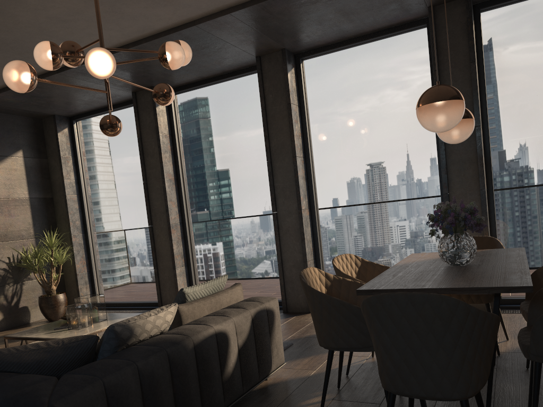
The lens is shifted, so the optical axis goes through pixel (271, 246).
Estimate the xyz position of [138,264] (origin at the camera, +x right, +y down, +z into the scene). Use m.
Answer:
(-1.97, 0.27, 6.95)

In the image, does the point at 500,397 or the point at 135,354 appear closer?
the point at 135,354

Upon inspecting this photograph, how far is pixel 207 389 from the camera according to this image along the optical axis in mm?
2578

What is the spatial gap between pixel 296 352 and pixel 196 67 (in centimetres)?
357

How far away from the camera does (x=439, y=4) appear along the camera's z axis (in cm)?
448

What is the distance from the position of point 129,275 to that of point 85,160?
1913 mm

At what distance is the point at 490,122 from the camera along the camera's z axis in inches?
183

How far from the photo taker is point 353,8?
4366mm

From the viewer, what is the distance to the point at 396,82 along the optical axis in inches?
197

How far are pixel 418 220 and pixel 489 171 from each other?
2.78 ft

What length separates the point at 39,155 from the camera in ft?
23.2

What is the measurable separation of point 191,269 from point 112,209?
1668 mm

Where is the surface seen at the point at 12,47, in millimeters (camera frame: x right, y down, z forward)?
(-2512, -1925, 4541)

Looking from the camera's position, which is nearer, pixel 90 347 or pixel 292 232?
pixel 90 347

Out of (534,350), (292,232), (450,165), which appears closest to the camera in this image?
(534,350)

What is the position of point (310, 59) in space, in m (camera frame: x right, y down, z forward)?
(0.45, -2.16, 5.41)

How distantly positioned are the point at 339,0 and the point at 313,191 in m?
2.06

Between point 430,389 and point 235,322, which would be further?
point 235,322

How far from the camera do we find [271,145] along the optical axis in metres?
5.46

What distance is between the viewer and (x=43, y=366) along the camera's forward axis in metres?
2.21

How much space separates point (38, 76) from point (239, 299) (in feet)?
12.8

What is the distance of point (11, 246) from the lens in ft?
21.6

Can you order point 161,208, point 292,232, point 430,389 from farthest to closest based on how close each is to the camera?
point 161,208
point 292,232
point 430,389
